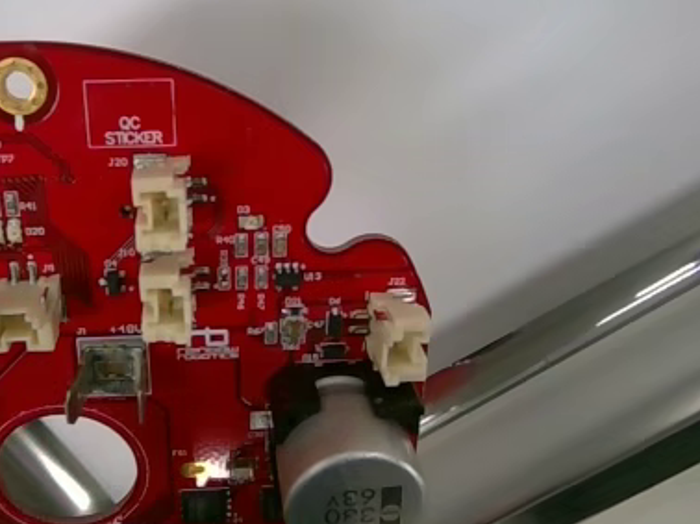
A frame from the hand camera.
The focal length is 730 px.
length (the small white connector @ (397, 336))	0.5in
